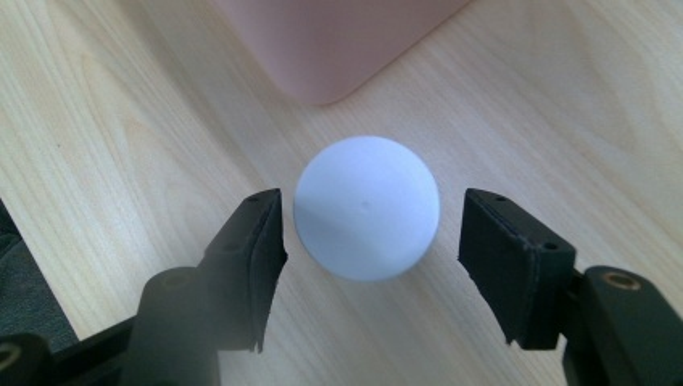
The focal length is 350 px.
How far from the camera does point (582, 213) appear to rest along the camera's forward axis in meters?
0.143

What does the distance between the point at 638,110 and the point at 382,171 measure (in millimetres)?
126

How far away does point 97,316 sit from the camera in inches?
6.14

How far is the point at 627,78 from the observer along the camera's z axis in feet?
0.480

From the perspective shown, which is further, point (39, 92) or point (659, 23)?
point (39, 92)

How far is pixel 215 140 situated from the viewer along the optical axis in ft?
0.524

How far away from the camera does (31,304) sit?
0.232 metres

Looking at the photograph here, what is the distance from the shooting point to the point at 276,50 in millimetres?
162

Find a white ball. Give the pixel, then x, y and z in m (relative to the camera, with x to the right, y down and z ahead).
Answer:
(366, 208), at (0.007, 0.004, 0.096)

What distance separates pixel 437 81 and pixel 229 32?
0.326 feet

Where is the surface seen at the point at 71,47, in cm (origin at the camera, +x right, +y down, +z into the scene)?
(-13.3, -7.2, 17.1)

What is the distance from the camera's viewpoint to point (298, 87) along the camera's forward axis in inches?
6.25

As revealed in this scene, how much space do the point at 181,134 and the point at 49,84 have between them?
0.244 feet

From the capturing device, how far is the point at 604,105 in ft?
0.479

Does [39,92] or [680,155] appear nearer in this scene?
[680,155]

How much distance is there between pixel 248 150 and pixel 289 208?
32 millimetres

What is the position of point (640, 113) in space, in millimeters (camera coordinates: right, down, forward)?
(124, -33, 144)
